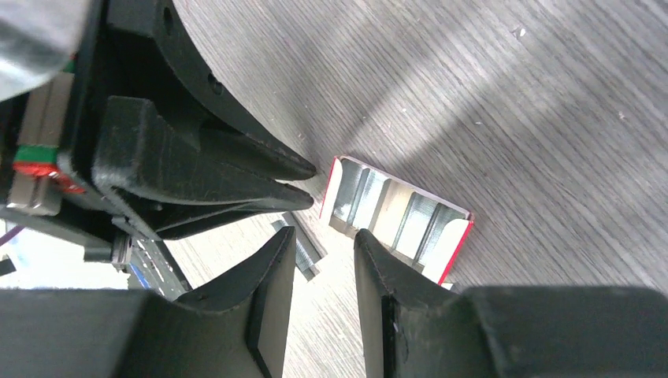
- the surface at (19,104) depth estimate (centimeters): 7.5
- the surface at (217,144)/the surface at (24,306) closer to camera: surface at (24,306)
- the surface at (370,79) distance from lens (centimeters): 16.1
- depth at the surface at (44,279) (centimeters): 56.5
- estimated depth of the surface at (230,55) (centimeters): 20.7
